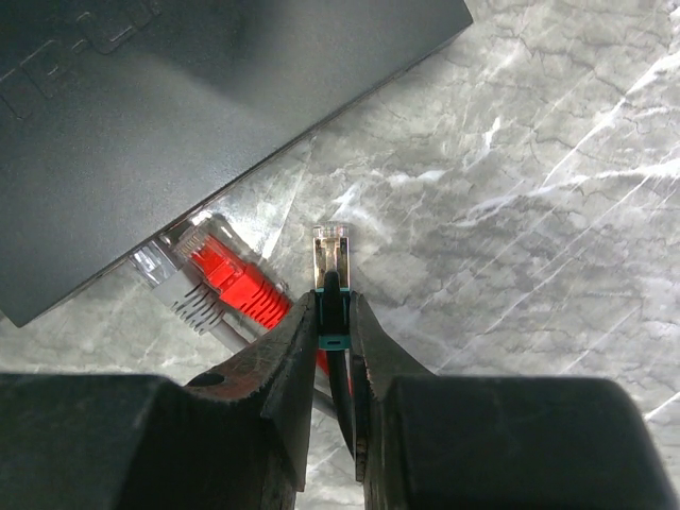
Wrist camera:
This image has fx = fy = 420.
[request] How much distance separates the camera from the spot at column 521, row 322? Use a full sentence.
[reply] The depth of the spot at column 521, row 322 is 154 millimetres.
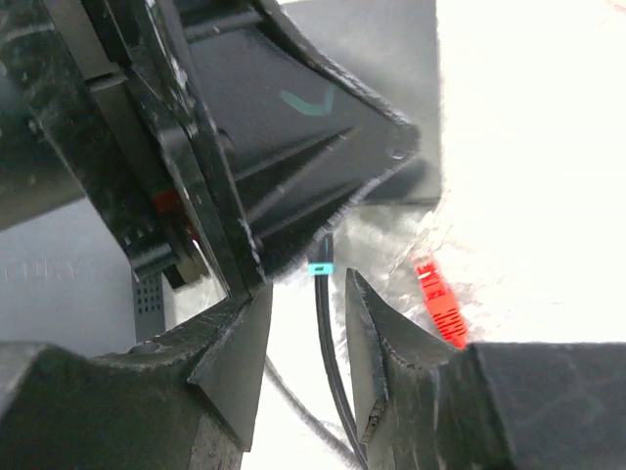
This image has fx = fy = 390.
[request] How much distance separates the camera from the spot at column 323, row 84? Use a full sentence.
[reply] The depth of the spot at column 323, row 84 is 100 millimetres.
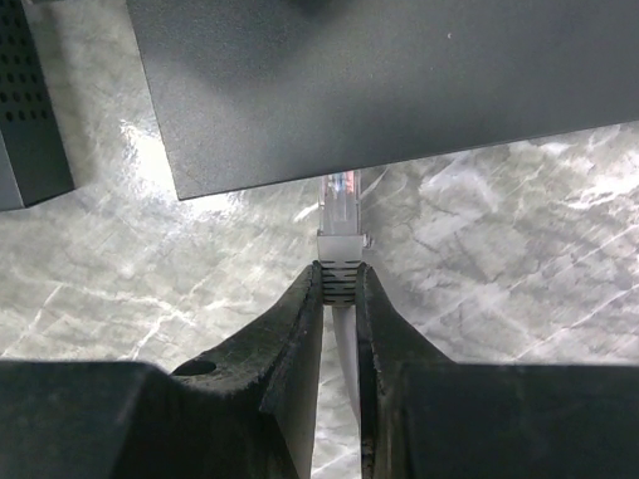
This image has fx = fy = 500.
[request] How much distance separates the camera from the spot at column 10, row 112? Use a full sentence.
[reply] The depth of the spot at column 10, row 112 is 133 millimetres.
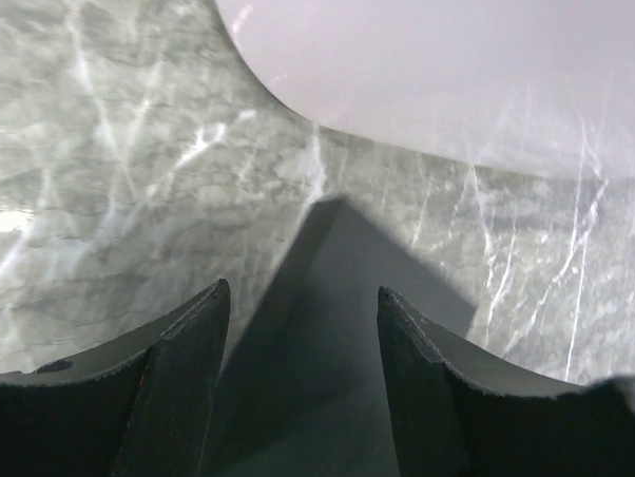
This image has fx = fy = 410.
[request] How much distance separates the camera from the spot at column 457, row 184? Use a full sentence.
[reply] The depth of the spot at column 457, row 184 is 242 millimetres.
